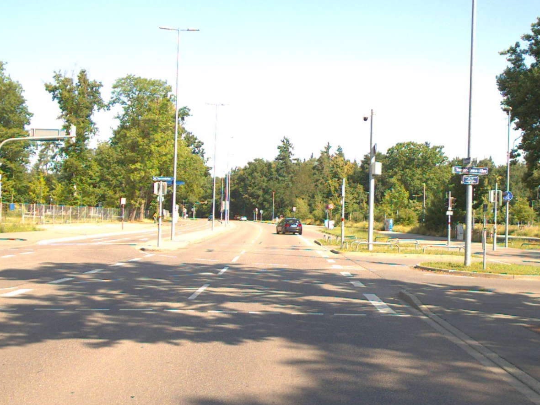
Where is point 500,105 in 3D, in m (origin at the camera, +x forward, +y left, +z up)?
(55.15, -17.45, 7.04)

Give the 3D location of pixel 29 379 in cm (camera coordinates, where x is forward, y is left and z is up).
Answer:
(698, 223, -157)

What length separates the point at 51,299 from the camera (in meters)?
13.5

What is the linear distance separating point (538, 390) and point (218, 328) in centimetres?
472

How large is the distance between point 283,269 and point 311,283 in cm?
495

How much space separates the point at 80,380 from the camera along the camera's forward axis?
694 cm

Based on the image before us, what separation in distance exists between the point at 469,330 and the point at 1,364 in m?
5.94

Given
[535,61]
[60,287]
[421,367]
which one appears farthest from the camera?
[535,61]

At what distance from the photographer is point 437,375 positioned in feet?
23.6

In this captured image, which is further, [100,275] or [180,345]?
[100,275]

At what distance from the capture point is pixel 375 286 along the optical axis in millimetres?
16615

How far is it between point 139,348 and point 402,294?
753 centimetres

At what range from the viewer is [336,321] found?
35.6ft

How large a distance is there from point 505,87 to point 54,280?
46.5 metres

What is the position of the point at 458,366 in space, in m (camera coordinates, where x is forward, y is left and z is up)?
(7.64, -1.98, -1.64)

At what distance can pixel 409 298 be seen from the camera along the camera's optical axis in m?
13.9

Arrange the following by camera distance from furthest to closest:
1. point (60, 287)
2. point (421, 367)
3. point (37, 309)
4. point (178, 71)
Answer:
point (178, 71) > point (60, 287) > point (37, 309) > point (421, 367)

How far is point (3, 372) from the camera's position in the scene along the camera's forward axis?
7303 mm

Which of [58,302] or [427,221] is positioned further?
[427,221]

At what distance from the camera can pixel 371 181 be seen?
3292 centimetres

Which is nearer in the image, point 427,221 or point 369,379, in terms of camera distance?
point 369,379

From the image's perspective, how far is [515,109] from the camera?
5505cm

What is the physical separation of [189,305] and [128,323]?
2.19 meters
